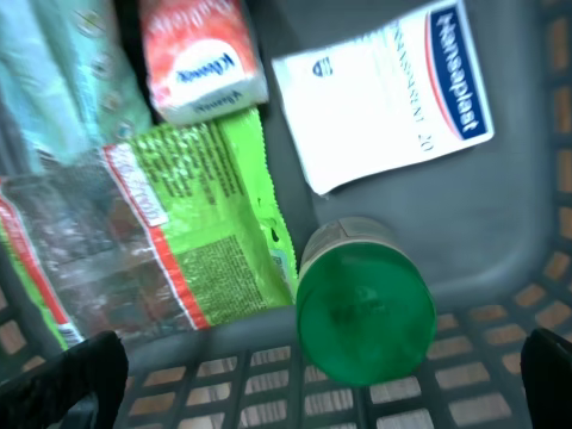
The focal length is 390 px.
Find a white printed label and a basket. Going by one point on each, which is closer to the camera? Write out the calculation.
White printed label: pixel (136, 184), depth ~ 21.6 cm
Basket: pixel (548, 222), depth ~ 24.2 cm
Depths: 21.6 < 24.2
Closer: white printed label
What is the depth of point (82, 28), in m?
0.198
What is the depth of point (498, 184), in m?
0.246
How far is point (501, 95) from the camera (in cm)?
23.2
